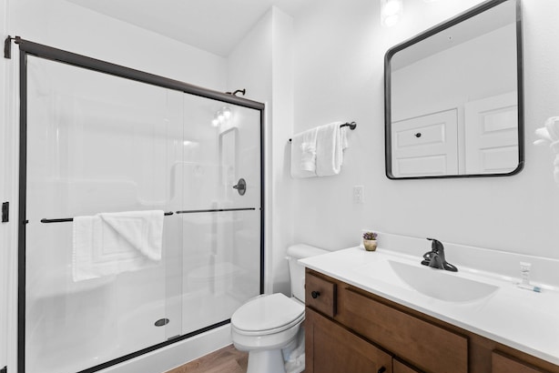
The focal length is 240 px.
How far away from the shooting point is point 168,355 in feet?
5.11

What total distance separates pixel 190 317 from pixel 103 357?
520mm

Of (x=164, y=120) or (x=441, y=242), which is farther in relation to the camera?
(x=164, y=120)

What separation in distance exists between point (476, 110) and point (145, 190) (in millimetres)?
1992

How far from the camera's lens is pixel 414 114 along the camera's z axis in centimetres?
124

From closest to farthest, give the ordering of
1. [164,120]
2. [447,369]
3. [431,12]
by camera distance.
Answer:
[447,369] → [431,12] → [164,120]

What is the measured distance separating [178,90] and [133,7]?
3.16 feet

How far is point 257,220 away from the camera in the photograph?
202 cm

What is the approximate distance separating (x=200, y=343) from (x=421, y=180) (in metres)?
1.76

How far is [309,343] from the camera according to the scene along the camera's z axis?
1133 millimetres

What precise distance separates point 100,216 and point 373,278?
1511mm

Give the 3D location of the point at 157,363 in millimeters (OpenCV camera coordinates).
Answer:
(-770, 1113, 1511)

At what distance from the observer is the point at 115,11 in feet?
6.55

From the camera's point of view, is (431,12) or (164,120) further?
(164,120)

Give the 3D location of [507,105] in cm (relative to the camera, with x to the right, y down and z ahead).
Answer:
(89, -32, 94)

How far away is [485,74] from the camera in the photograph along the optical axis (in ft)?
3.27

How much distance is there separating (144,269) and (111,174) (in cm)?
76

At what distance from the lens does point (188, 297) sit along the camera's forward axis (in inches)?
71.3

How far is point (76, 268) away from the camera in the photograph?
135 centimetres

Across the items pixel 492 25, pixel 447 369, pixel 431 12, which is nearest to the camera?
pixel 447 369

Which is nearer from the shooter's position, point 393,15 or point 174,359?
point 393,15

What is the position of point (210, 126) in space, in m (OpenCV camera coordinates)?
(-0.54, -0.47, 1.89)

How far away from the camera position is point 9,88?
1.14 meters
